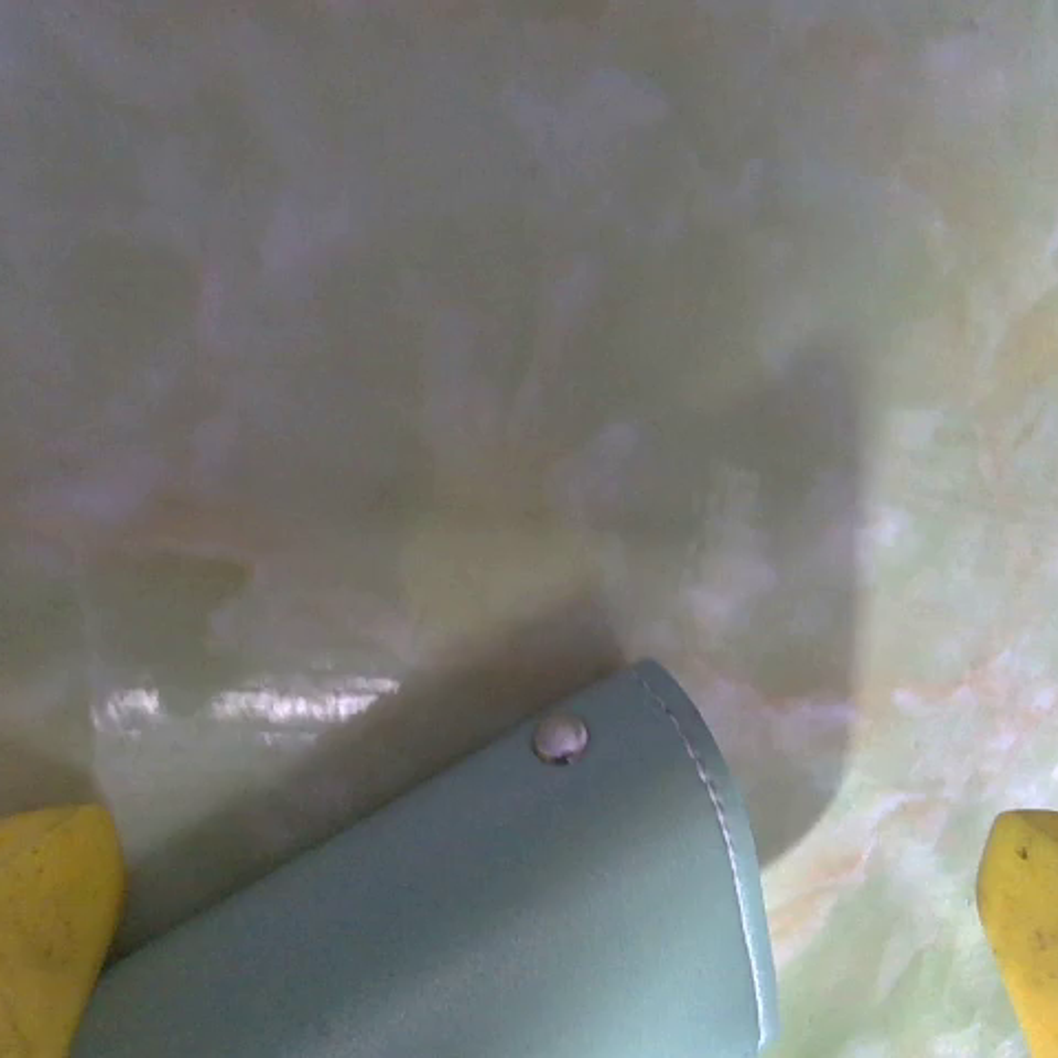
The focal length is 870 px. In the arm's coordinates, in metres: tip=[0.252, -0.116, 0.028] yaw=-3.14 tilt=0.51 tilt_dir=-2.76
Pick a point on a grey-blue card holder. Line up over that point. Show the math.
Grey-blue card holder: at (497, 904)
Going straight down, the gripper lands at: (546, 797)
Error right in the image ≈ -0.008 m
Error up in the image ≈ -0.008 m
Image right, in the arm's axes = (cos(yaw), sin(yaw)) = (cos(-3.14), sin(-3.14)) = (-1.000, -0.002)
Image up, in the arm's axes = (-sin(yaw), cos(yaw)) = (0.002, -1.000)
Move = error right · image right + error up · image up = -0.008 · (-1.000, -0.002) + (-0.008) · (0.002, -1.000) = (0.008, 0.008) m
Target = tip + move = (0.252, -0.116) + (0.008, 0.008) = (0.260, -0.108) m
Distance to move = √(0.008² + 0.008²) = 0.011 m
Lined up before the move (within 0.02 m)? 0.011 < 0.02, so yes
